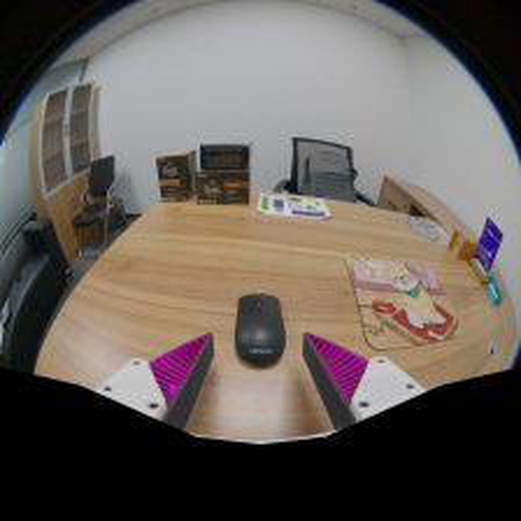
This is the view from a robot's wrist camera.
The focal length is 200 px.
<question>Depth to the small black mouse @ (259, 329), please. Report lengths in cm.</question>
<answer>Approximately 22 cm.</answer>
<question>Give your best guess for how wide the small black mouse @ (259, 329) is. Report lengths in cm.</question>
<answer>It's about 5 cm across.</answer>
